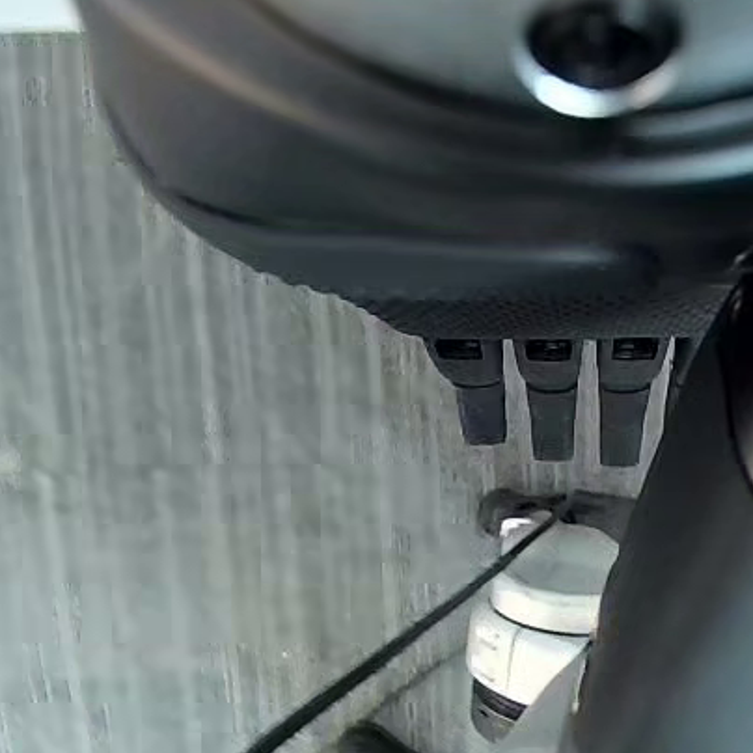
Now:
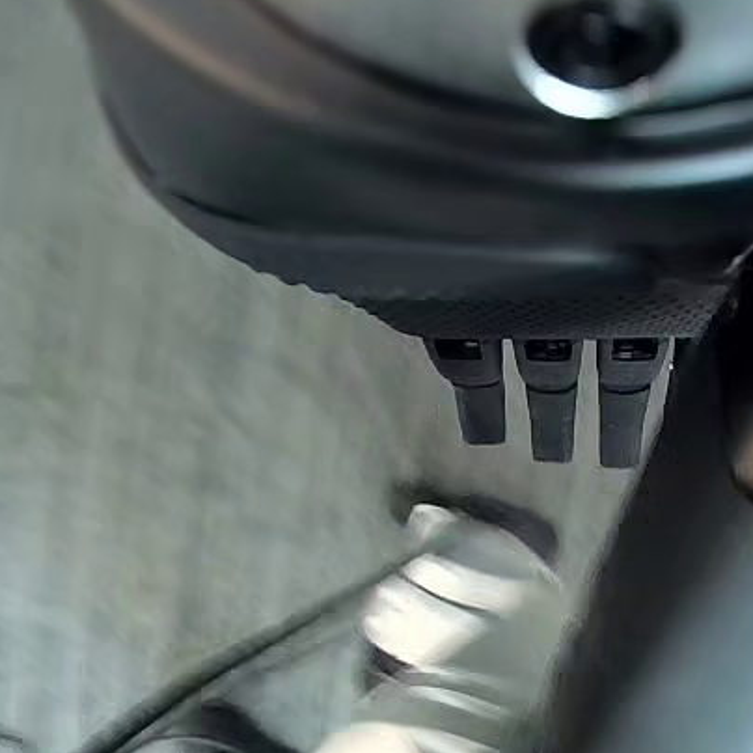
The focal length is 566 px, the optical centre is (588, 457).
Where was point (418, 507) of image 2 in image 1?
[506, 515]
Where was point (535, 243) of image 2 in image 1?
on the gripper
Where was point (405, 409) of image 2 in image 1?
hidden
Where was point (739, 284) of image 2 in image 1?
on the gripper
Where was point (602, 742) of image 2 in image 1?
moved
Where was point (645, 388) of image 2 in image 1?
on the gripper
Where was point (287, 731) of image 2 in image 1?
[428, 744]
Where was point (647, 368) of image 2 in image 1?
on the gripper
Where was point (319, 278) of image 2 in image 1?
on the gripper
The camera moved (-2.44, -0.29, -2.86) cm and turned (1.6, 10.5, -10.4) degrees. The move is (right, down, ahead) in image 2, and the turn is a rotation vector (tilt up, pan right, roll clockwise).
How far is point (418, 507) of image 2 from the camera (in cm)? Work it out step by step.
In image 1: (506, 515)
Lens distortion: small
With the camera's turn undone = (506, 515) rotated by (-1.6, -10.5, 10.4) degrees = (385, 508)
Shift in x = 385 - 418 = -33 px
Pixels from centre = 385 - 588 = -203 px
Depth = (focal length * move right - pixels from centre * move ahead) / shift = (566 * (-2.44) - (-203) * (-2.86)) / (-33) = (-1381.04 - 580.58) / (-33) = -1961.62 / (-33) = 59.4 cm
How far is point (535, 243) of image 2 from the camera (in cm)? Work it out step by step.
In image 1: it moves with the camera, so can't triangulate
Depth by eye ≈ 5.5 cm
